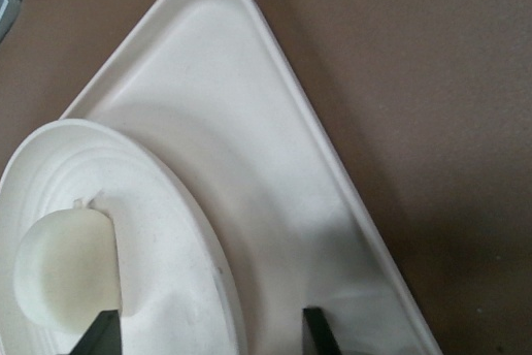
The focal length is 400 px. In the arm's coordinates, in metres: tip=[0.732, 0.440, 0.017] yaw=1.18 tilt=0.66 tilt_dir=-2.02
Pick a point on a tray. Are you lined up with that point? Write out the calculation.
Tray: pixel (256, 166)
Going straight down, the gripper lands at: (218, 319)
Gap right in the picture ≈ 0.013 m
Gap up in the picture ≈ 0.064 m
Picture right, in the arm's axes = (cos(yaw), sin(yaw)) = (cos(1.18), sin(1.18)) = (0.381, 0.925)
Picture up, in the arm's axes = (-sin(yaw), cos(yaw)) = (-0.925, 0.381)
Move = gap right × picture right + gap up × picture up = 0.013 × (0.381, 0.925) + 0.064 × (-0.925, 0.381) = (-0.054, 0.036) m
Goal = tip + move = (0.732, 0.440) + (-0.054, 0.036) = (0.678, 0.476) m
Length of the move = √((-0.054)² + 0.036²) = 0.065 m
Lined up (within 0.02 m)? 0.065 ≥ 0.02, so no
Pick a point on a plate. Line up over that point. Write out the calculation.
Plate: pixel (163, 269)
Going straight down, the gripper lands at: (218, 319)
Gap right in the picture ≈ -0.045 m
Gap up in the picture ≈ 0.010 m
Picture right, in the arm's axes = (cos(yaw), sin(yaw)) = (cos(1.18), sin(1.18)) = (0.381, 0.925)
Picture up, in the arm's axes = (-sin(yaw), cos(yaw)) = (-0.925, 0.381)
Move = gap right × picture right + gap up × picture up = -0.045 × (0.381, 0.925) + 0.010 × (-0.925, 0.381) = (-0.026, -0.038) m
Goal = tip + move = (0.732, 0.440) + (-0.026, -0.038) = (0.706, 0.402) m
Length of the move = √((-0.026)² + (-0.038)²) = 0.046 m
Lined up to begin with (within 0.02 m)? 0.046 ≥ 0.02, so no
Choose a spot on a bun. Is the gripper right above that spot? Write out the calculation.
Bun: pixel (65, 264)
Going straight down, the gripper lands at: (218, 319)
Gap right in the picture ≈ -0.074 m
Gap up in the picture ≈ 0.017 m
Picture right, in the arm's axes = (cos(yaw), sin(yaw)) = (cos(1.18), sin(1.18)) = (0.381, 0.925)
Picture up, in the arm's axes = (-sin(yaw), cos(yaw)) = (-0.925, 0.381)
Move = gap right × picture right + gap up × picture up = -0.074 × (0.381, 0.925) + 0.017 × (-0.925, 0.381) = (-0.044, -0.062) m
Goal = tip + move = (0.732, 0.440) + (-0.044, -0.062) = (0.688, 0.378) m
Length of the move = √((-0.044)² + (-0.062)²) = 0.076 m
Lined up (within 0.02 m)? 0.076 ≥ 0.02, so no
